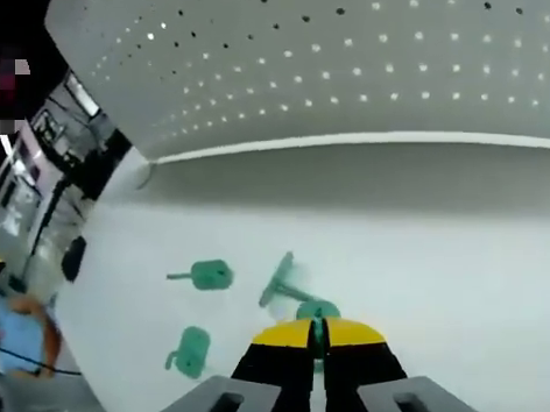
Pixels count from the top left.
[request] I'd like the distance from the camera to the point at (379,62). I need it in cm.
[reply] The point at (379,62) sits about 14.8 cm away.
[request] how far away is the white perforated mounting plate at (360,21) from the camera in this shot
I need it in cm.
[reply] Roughly 12.6 cm from the viewpoint.
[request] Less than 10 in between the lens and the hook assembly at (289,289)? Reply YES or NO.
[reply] YES
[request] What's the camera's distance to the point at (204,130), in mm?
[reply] Depth: 293 mm.
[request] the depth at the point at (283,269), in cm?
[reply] It's roughly 17.3 cm from the lens.
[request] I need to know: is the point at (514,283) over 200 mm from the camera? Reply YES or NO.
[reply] NO
